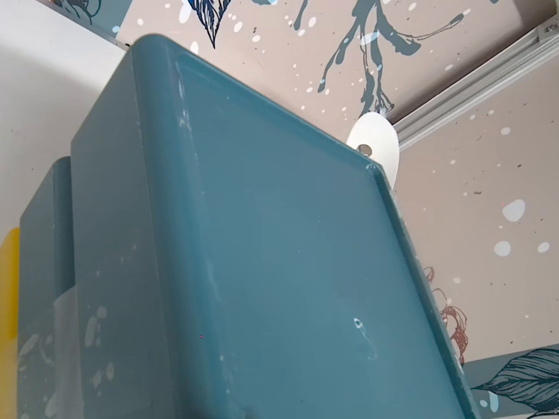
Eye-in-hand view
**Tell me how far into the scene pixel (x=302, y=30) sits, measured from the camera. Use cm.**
Pixel (x=302, y=30) appears at a camera distance of 62.9 cm.

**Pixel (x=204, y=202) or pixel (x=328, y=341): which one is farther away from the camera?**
Comparing how far pixel (x=204, y=202) and pixel (x=328, y=341) are from the camera, the farther is pixel (x=328, y=341).

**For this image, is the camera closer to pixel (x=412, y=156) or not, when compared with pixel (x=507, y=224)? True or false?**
False.

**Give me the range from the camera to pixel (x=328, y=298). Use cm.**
The distance from the camera to pixel (x=328, y=298) is 16.6 cm.

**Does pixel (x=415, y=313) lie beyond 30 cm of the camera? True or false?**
False.

